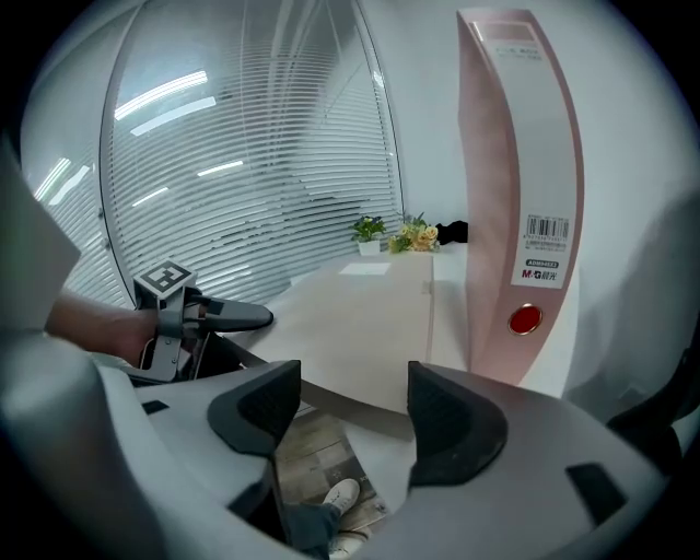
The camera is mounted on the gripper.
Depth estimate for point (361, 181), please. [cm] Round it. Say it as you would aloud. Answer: Fifty-eight centimetres
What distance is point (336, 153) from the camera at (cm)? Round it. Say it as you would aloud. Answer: Fifty-one centimetres
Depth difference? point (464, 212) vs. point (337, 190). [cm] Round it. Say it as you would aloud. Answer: Eleven centimetres
